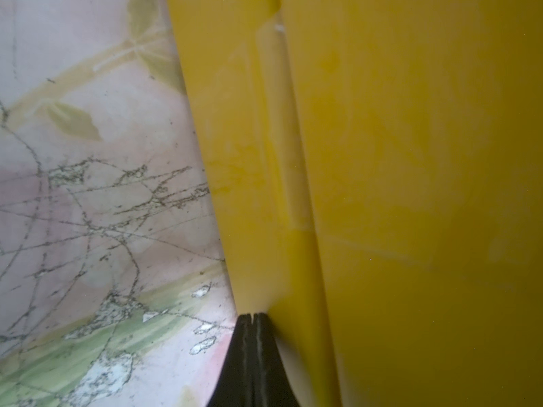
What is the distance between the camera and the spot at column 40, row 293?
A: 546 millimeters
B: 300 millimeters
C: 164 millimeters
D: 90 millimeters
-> D
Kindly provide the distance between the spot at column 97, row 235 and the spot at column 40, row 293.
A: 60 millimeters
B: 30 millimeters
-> B
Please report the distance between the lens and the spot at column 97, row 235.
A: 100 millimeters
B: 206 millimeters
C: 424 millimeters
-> A
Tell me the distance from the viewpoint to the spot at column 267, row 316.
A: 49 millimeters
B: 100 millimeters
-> B
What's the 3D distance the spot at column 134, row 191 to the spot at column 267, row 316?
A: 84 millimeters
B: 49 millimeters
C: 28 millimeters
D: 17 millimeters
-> A
